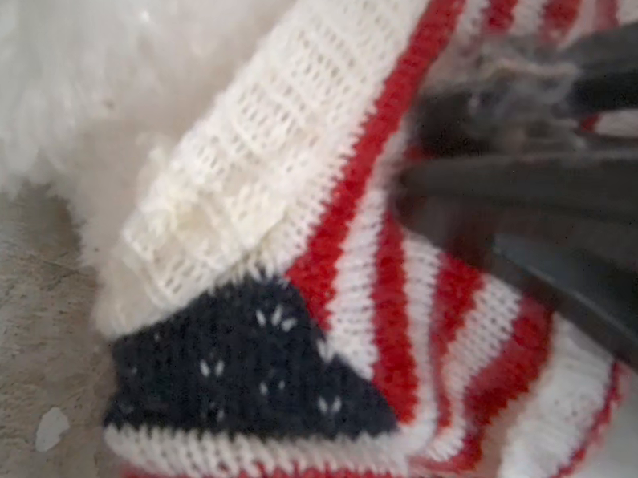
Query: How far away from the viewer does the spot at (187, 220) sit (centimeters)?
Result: I'd say 7.4cm.
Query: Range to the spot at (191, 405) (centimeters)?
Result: The spot at (191, 405) sits about 7.5cm away.
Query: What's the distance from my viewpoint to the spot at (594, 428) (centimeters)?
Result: 11.0cm or so.
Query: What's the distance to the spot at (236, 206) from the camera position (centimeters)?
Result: Roughly 7.6cm.
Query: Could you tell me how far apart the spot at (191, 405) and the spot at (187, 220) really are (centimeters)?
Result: Close to 2.5cm.
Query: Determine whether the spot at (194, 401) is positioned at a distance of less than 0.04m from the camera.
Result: no
